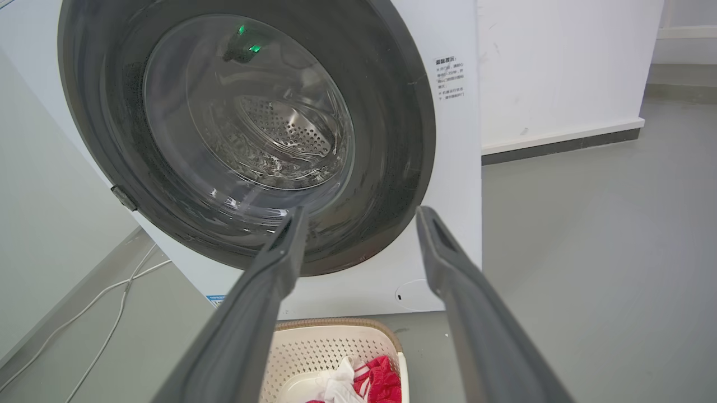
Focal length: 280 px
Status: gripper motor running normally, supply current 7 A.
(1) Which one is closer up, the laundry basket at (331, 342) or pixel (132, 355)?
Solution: laundry basket at (331, 342)
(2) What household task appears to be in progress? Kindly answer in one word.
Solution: Laundry
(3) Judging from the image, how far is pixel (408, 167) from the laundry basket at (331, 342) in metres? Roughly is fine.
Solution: 0.38
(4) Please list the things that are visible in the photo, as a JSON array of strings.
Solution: ["washing machine", "gripper fingers", "basket", "red and white fabric", "white cables", "grey floor", "white wall"]
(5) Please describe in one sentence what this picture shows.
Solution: Two gripper fingers extend in front of a white front-loading washing machine with a round, dark-rimmed door, with a light-coloured basket of red and white fabric on the grey floor below.
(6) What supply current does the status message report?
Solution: The reported supply current is 7 A.
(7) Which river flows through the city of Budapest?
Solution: The Danube
